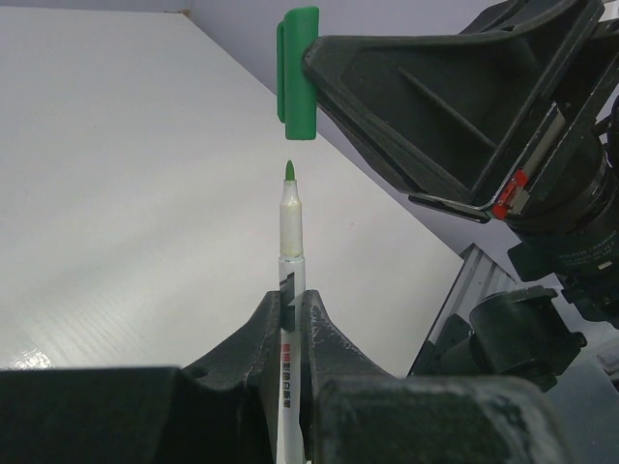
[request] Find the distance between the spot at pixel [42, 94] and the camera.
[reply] roughly 43.1 centimeters
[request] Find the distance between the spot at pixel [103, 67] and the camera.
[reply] roughly 51.5 centimeters
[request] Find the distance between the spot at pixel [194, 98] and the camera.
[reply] roughly 56.7 centimeters
